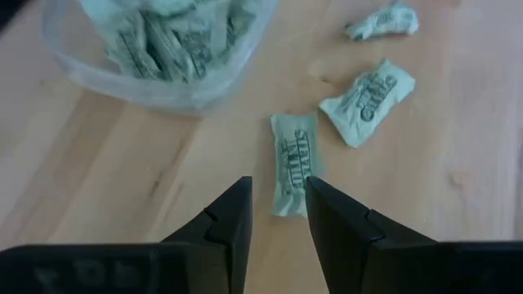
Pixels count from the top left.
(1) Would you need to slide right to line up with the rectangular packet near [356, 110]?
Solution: Yep.
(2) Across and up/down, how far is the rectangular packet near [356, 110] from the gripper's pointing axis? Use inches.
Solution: right: 1.7 / up: 0.9
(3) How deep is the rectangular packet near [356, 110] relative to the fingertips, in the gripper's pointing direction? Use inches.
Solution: 2.0
